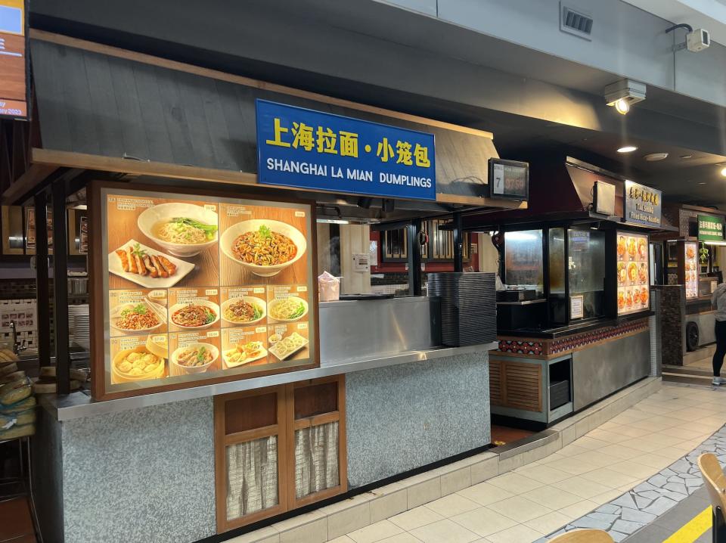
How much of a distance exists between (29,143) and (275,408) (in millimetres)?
2191

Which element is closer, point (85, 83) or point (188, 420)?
point (85, 83)

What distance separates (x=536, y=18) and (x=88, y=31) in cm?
331

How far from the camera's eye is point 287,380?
3.50m

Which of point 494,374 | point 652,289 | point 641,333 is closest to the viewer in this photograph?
point 494,374

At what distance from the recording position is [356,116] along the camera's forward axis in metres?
4.01

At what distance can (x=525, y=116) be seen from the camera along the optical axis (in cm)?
494

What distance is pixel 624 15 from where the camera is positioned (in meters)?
4.87

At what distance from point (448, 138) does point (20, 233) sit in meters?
5.35

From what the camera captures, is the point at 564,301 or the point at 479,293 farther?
the point at 564,301

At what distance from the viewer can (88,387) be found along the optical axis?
128 inches

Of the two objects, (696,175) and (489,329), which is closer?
(489,329)

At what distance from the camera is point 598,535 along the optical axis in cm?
183

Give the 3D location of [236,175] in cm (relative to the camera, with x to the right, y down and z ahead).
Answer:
(-76, -57, 311)

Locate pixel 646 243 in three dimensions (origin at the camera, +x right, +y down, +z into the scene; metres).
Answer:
(4.68, -0.45, 8.55)

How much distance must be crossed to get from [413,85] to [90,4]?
2322 millimetres

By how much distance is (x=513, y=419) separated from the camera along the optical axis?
6012mm

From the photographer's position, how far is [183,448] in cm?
321

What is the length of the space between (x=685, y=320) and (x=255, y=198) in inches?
386

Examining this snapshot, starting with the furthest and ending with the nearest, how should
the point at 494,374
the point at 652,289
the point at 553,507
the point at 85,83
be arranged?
the point at 652,289 → the point at 494,374 → the point at 553,507 → the point at 85,83

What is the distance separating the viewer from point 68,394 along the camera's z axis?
121 inches

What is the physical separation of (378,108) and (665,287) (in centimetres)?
861

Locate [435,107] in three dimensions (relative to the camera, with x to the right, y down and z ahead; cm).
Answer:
(65, -147, 463)
